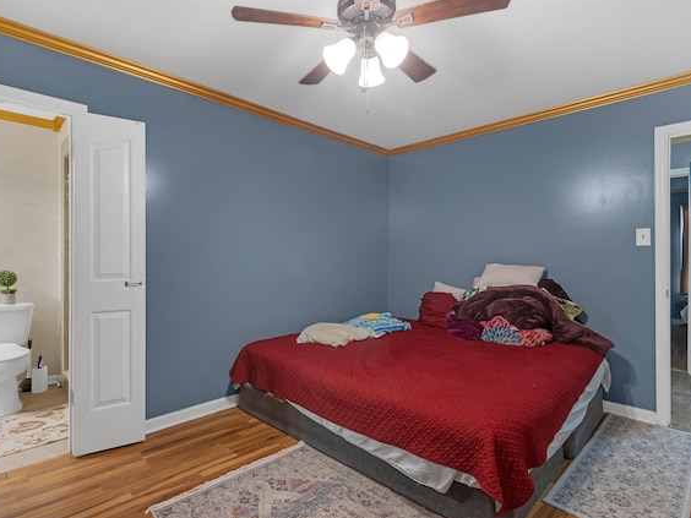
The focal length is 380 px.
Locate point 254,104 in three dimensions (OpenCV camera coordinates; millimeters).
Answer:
(-763, -1290, 3145)

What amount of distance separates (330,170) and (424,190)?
1.09m

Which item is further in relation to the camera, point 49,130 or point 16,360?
point 49,130

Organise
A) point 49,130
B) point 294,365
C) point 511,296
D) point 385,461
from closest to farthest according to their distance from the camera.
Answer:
point 385,461 → point 294,365 → point 511,296 → point 49,130

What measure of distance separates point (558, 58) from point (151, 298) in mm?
3132

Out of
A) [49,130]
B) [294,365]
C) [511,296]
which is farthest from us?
[49,130]

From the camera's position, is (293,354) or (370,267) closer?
(293,354)

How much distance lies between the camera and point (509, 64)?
2.53m

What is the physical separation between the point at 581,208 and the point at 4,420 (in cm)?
473

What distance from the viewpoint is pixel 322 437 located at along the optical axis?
2.28m

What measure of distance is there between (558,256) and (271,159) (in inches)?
103

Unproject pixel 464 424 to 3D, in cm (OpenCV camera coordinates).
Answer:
(50, 69, 159)

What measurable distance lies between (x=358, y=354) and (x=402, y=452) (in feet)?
2.79

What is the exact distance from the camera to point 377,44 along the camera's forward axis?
5.52 ft

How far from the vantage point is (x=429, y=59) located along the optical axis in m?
2.45

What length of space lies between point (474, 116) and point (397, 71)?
1.16m

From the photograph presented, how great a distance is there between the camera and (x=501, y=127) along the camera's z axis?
141 inches

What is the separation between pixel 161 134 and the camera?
266cm

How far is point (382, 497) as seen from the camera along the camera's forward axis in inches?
74.0

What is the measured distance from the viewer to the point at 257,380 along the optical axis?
2.76 m

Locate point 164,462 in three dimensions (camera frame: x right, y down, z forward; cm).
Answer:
(-106, 119, 219)

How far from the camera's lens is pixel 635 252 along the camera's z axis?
2916 millimetres
